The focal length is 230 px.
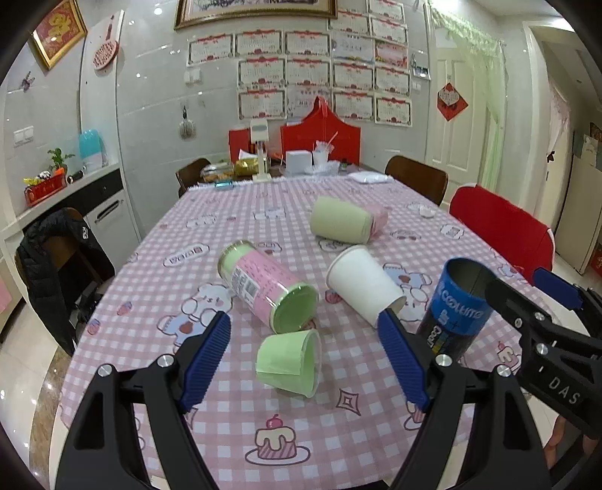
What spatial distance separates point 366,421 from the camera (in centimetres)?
16.5

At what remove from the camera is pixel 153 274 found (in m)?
0.351

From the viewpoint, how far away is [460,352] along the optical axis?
17.6cm

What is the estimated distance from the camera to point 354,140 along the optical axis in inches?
43.03

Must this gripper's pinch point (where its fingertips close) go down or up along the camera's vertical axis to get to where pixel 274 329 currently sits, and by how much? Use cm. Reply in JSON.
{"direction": "down", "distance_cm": 4.5}

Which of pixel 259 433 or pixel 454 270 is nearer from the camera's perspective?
pixel 259 433

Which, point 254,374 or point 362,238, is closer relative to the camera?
point 254,374

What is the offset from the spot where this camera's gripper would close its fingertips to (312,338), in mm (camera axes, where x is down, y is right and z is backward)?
(46, 9, -76)

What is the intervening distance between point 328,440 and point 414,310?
0.204 metres

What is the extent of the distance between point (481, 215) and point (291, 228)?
0.639 m

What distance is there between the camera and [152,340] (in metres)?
0.235

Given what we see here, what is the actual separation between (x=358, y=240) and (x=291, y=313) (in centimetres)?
21.8

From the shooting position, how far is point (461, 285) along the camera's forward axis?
19.6 cm

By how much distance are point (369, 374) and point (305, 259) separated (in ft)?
0.739

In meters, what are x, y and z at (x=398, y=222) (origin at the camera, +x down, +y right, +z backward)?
(-0.070, 0.228, -0.519)

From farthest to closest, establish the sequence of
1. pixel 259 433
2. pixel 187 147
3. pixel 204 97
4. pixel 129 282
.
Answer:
pixel 187 147
pixel 204 97
pixel 129 282
pixel 259 433

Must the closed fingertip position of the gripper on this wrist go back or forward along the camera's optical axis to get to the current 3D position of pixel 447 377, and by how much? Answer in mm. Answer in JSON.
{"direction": "back", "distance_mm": 70}

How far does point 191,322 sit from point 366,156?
1.388m

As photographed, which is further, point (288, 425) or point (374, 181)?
point (374, 181)

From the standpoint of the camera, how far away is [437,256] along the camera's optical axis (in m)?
0.393

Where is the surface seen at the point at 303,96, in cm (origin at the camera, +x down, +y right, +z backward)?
(-88.2, 0.4, -110.6)

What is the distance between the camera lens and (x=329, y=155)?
1102 millimetres

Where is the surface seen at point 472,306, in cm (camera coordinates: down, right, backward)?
(4.3, 13.5, -14.5)

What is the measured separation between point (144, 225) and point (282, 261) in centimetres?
144.6

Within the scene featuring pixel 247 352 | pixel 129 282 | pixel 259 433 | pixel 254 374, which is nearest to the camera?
pixel 259 433

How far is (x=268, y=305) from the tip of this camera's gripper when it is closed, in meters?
0.104

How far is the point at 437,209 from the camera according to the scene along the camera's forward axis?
1.976ft
